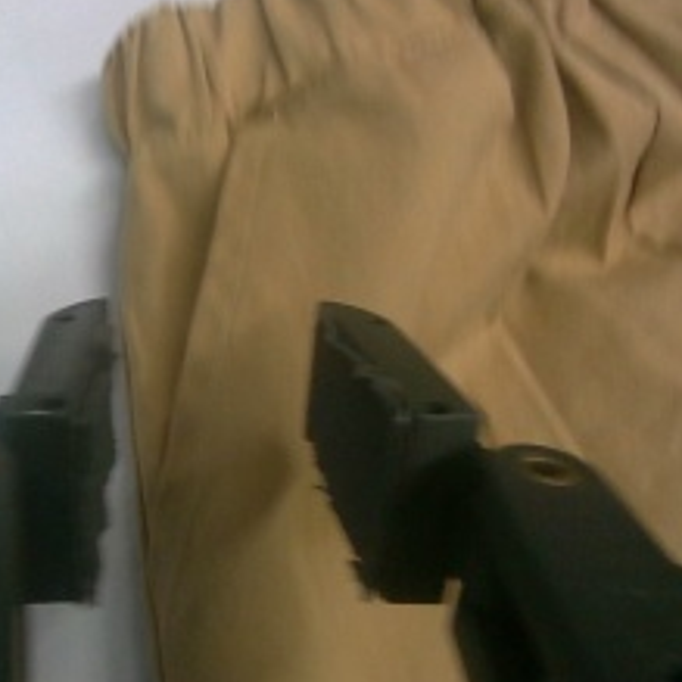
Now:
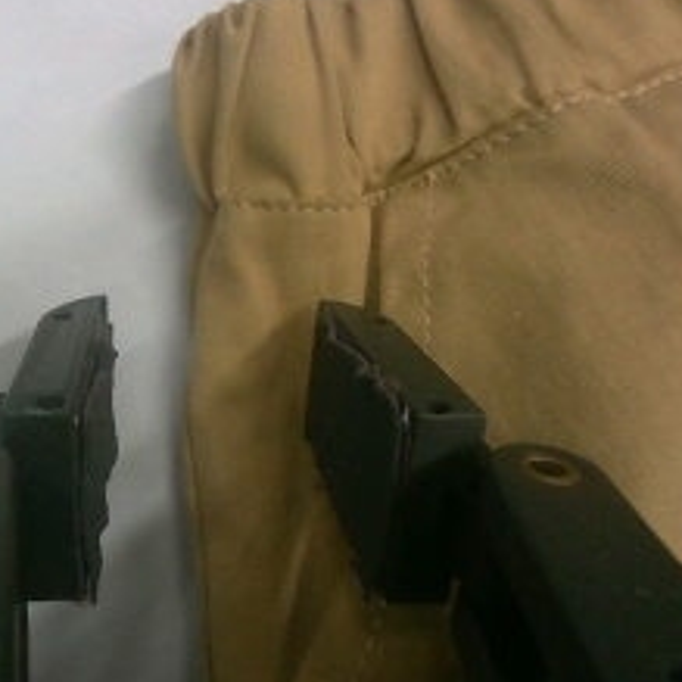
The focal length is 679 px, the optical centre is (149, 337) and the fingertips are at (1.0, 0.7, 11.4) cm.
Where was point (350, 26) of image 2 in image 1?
[215, 25]
